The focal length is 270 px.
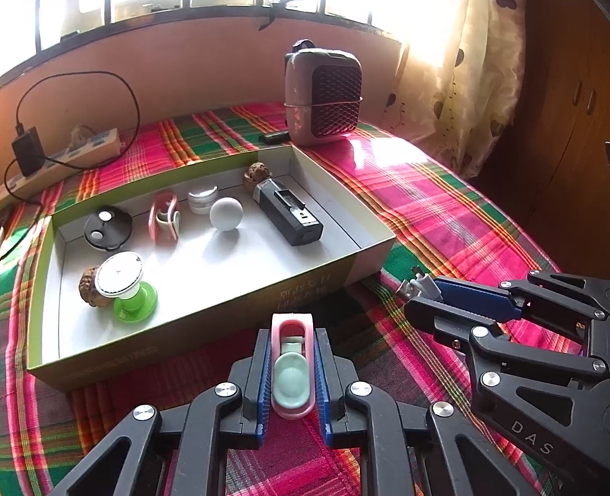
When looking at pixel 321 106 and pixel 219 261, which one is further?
pixel 321 106

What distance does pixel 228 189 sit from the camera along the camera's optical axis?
9.67 inches

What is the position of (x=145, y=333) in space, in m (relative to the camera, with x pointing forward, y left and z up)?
(0.105, 0.074, -0.039)

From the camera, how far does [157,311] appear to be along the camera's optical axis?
148 millimetres

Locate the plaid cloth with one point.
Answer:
[444,217]

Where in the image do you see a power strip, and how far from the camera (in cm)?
(71, 155), 26.1 cm

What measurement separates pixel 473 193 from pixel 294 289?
0.32 meters

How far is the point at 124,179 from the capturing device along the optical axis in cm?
25.7

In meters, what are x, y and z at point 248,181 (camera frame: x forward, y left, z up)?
(0.224, 0.048, 0.058)

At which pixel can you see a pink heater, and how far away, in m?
[323,95], 0.289 m

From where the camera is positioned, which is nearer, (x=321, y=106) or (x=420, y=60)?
(x=321, y=106)

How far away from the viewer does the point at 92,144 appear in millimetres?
280

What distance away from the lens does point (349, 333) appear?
0.516ft

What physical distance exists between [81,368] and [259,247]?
14.7 centimetres

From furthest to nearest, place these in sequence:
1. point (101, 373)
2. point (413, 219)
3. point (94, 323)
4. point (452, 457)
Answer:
point (413, 219)
point (94, 323)
point (101, 373)
point (452, 457)

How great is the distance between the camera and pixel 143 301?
0.15 m

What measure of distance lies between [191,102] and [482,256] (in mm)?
518

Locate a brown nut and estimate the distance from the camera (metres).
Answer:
(89,283), 0.128 metres

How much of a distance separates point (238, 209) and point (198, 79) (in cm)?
37.5

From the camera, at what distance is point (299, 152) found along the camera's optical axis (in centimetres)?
24.6

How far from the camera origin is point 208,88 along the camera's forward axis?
16.59 inches
